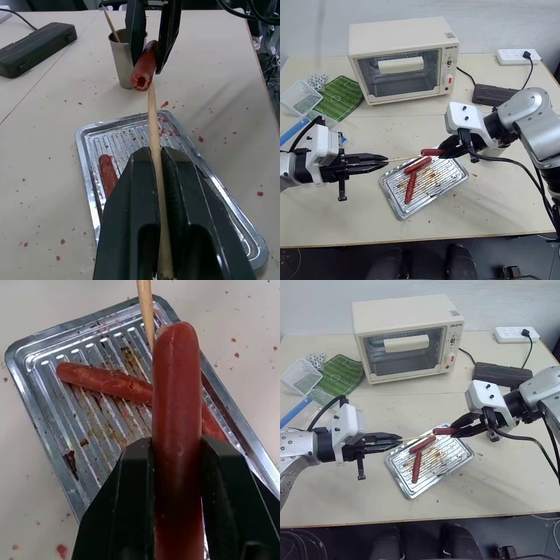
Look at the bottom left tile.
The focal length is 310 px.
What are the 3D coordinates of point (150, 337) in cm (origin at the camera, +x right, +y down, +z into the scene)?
(0.4, -3.3, 12.2)

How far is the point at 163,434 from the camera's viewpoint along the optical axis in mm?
89

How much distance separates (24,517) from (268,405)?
0.619ft

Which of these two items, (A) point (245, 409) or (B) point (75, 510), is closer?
(B) point (75, 510)

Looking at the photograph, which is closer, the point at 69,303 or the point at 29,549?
the point at 29,549

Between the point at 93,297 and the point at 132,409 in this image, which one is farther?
the point at 93,297

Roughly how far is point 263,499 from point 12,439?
19.3cm

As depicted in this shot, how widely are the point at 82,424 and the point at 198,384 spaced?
13.3cm

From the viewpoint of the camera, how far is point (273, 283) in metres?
0.266

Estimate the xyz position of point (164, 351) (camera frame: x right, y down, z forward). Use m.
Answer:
(0.007, -0.021, 0.093)

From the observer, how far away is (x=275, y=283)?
26.6cm

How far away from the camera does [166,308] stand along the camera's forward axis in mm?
246

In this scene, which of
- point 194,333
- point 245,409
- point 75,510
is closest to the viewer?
point 194,333

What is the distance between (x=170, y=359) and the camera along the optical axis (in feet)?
0.299

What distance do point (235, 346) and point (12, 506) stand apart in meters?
0.202

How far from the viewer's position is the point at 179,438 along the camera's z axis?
8.8cm

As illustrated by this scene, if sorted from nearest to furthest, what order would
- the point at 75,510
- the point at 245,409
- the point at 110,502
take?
the point at 110,502 < the point at 75,510 < the point at 245,409

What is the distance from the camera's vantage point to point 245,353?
241 mm

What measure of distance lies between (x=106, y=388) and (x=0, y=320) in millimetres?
109

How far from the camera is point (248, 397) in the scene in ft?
0.748

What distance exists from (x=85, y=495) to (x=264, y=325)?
0.643 feet

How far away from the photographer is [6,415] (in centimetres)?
22.4

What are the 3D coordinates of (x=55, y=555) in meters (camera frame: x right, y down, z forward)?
(-0.053, 0.085, 0.194)
